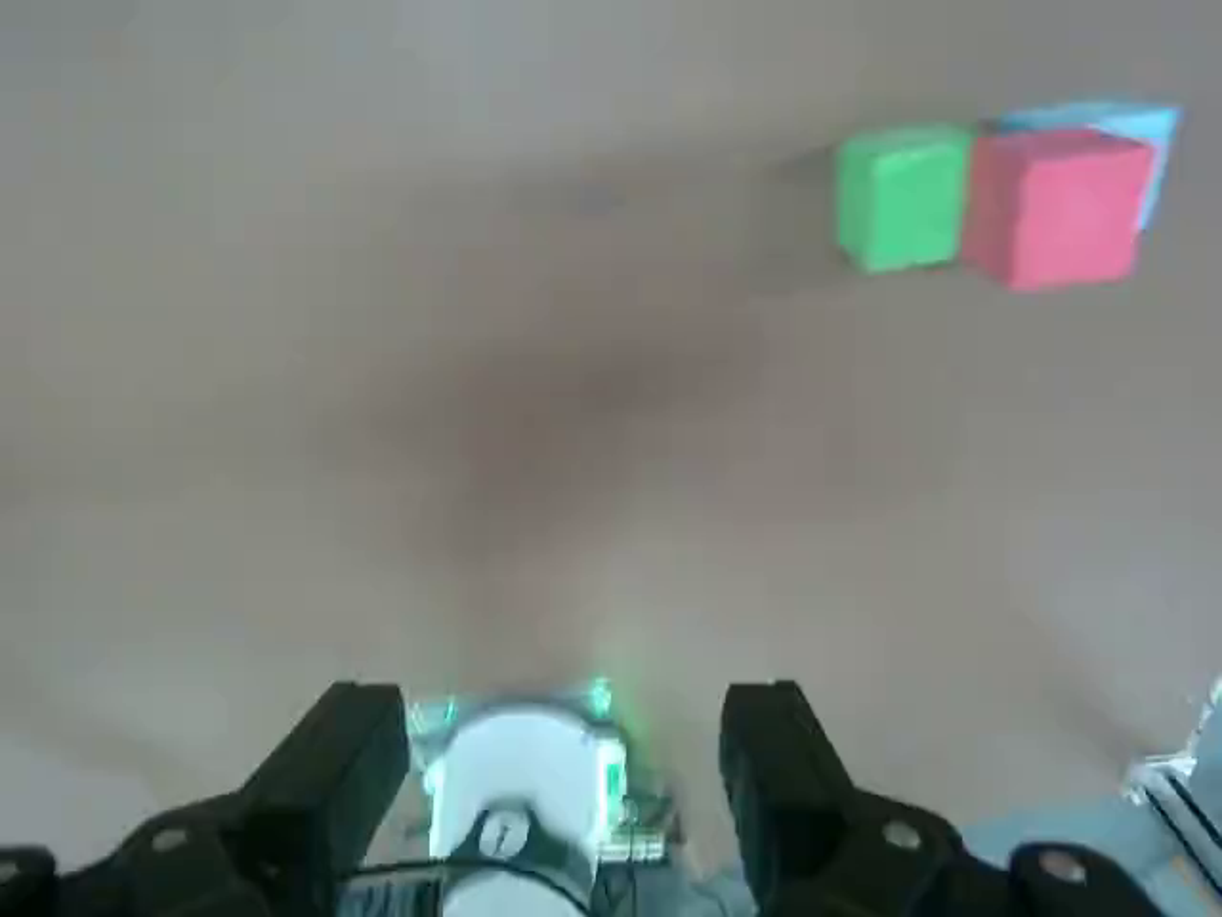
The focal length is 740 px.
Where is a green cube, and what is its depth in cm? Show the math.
Location: (902, 195)
Endpoints: (904, 128), (904, 268)
Apparent span = 268 - 128 = 140 px
Physical span ≈ 7.7 cm
Depth = focal length × physical span / apparent span = 740 × 7.7 / 140 = 40.7 cm
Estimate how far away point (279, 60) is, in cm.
38.9
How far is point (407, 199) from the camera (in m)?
0.430
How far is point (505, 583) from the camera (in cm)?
59.0
